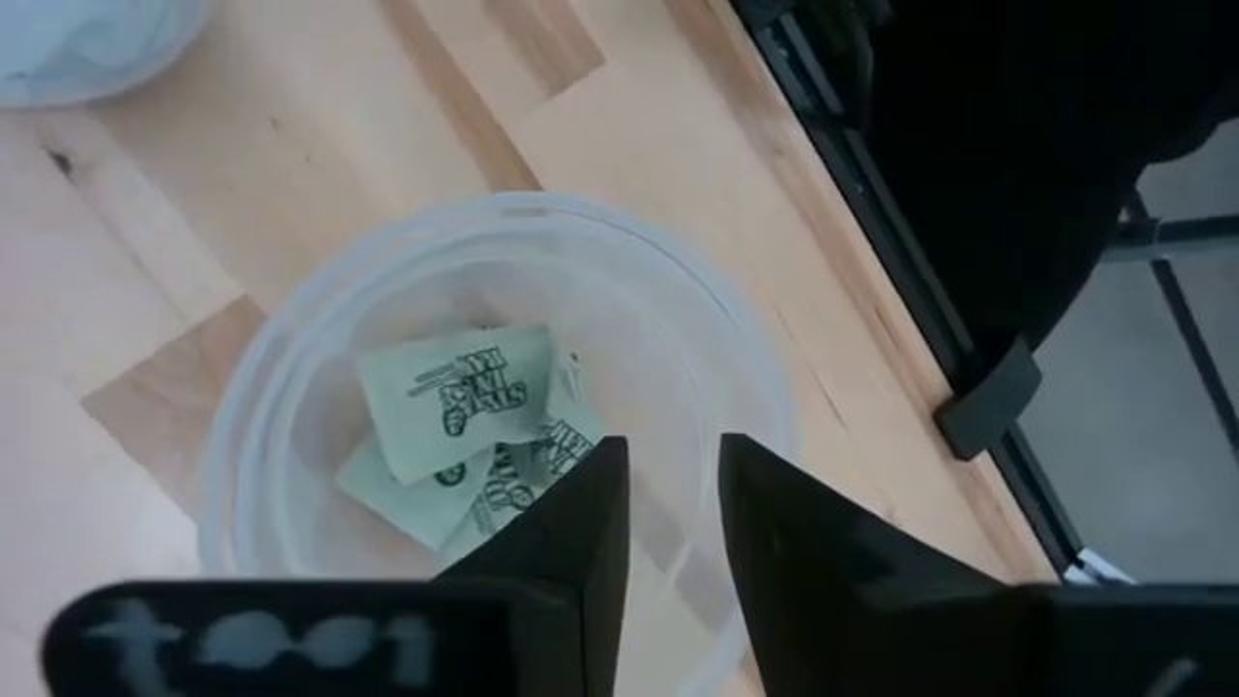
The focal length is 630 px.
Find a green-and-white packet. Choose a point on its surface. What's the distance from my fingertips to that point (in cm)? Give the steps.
Where the fingertips would meet: pixel (682, 464), depth ≈ 11.0 cm
Green-and-white packet: pixel (453, 386), depth ≈ 16.6 cm
Forward = object depth - fingertip depth = 16.6 - 11.0 = 5.6 cm
Right of the fingertips ≈ -5.5 cm
Down from the fingertips ≈ -1.1 cm
Total distance = sqrt(forward^2 + right^2 + down^2) = sqrt(5.6^2 + (-5.5)^2 + (-1.1)^2) = 7.9 cm
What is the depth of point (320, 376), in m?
0.175
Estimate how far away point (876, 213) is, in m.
0.249
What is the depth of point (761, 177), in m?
0.229
